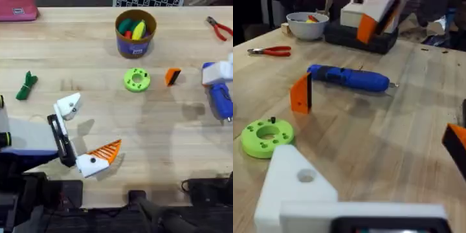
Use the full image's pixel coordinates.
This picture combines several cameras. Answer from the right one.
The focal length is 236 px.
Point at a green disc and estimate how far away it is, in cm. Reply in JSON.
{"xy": [266, 137], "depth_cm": 41.6}
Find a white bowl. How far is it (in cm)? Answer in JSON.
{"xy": [307, 24], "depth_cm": 79.4}
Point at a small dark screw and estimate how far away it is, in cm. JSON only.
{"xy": [272, 120], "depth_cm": 42.1}
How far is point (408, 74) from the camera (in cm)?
68.0
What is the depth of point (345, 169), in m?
0.374
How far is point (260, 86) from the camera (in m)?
0.569
